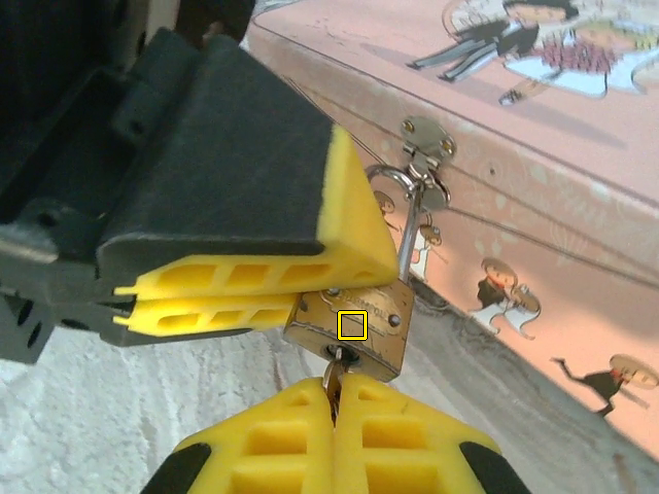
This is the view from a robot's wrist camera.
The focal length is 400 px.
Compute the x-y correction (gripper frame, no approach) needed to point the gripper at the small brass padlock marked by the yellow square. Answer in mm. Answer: 4 millimeters to the right, 15 millimeters up
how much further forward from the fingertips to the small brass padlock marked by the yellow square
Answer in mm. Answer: 9 millimeters
